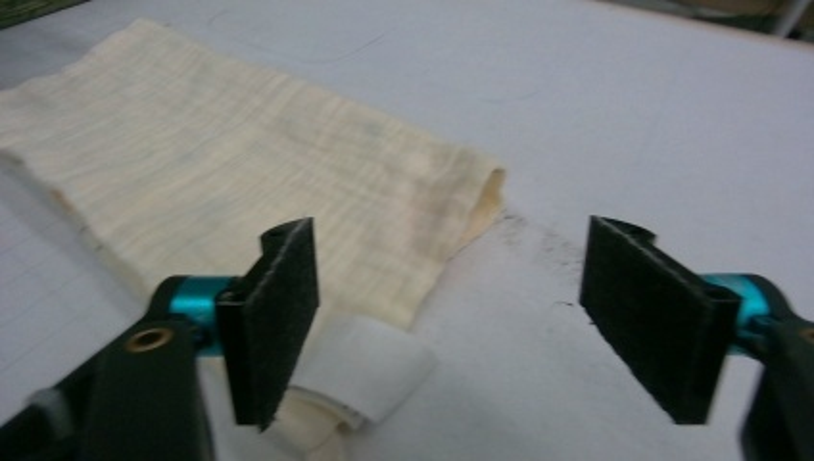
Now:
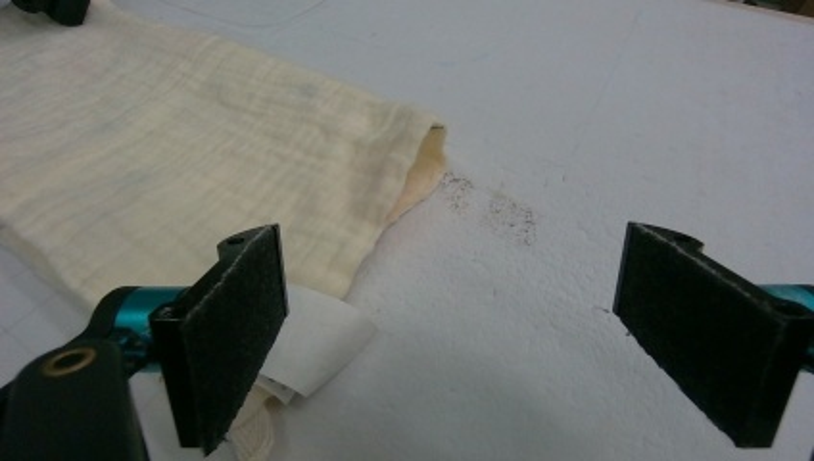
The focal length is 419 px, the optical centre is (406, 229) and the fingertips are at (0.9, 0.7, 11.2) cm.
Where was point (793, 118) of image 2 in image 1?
out of view
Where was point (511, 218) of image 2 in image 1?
[564, 256]
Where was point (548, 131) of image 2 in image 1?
[598, 170]
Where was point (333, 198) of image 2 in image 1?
[396, 234]
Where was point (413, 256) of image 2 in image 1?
[470, 291]
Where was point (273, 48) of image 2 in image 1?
[332, 84]
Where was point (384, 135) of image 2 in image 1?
[446, 176]
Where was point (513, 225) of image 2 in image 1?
[565, 264]
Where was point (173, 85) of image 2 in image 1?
[246, 118]
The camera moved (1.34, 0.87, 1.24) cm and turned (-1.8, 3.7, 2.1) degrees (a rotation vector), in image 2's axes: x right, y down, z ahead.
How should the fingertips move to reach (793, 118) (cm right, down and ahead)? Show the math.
Same point in image 1: out of view, so can't triangulate
Depth by eye ≈ 22.2 cm
Right of the camera ≈ 20.7 cm
Down from the camera ≈ -6.0 cm
From the fingertips = (right, down, depth) − fingertips = (20.7, -6.0, 22.2) − (0.9, 0.7, 11.2) = (19.8, -6.7, 11.0) cm
Is that point where the fingertips would close? no
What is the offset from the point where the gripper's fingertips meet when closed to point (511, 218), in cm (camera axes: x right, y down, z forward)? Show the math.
Same point in image 1: (564, 256)
Lens distortion: small
Without the rotation = (564, 256) rotated by (1.8, -3.7, -2.1) degrees = (534, 237)
Shift in x = 534 − 511 = 23 px
Pixels from centre = 534 − 406 = 128 px
Depth = (focal length × move right − pixels from centre × move ahead) / shift = (419 × 1.34 − 128 × 1.24) / 23 = (561.46 − 158.72) / 23 = 402.74 / 23 = 17.5 cm
Right of the camera = (x − centre x) × depth / focal length = (511 − 406) × 17.5 / 419 = 4.4 cm
Down from the camera = (y − centre y) × depth / focal length = (218 − 229) × 17.5 / 419 = -0.5 cm
From the fingertips = (right, down, depth) − fingertips = (4.4, -0.5, 17.5) − (0.9, 0.7, 11.2) = (3.5, -1.2, 6.3) cm
Is that point where the fingertips would close? no
